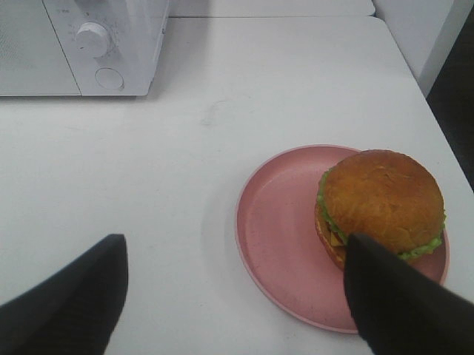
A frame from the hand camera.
Operator check: the pink plate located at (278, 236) left or right of TCP?
[A] left
[B] right
Answer:
[B] right
0.4 m forward along the gripper axis — would that still leave it short of the burger?
[A] Yes
[B] No
Answer:
[B] No
Is the pink plate beyond where the jaws end up after a 0.11 m advance along their pointing direction?
[A] No
[B] Yes
Answer:
[B] Yes
How big is the sideways gap from the hand to the burger, and which way?
[A] left 0.119 m
[B] right 0.119 m
Answer:
[B] right 0.119 m
